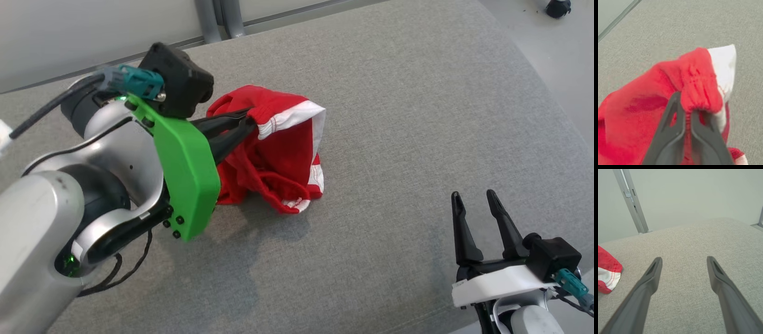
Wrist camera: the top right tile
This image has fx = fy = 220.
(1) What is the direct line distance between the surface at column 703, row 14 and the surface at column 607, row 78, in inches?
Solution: Looks like 9 in.
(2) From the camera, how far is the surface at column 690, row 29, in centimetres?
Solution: Its depth is about 43 cm.
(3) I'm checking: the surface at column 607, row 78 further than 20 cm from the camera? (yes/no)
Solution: yes
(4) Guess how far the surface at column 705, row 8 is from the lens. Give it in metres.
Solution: It's 0.47 m away.
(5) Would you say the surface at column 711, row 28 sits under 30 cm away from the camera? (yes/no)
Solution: no
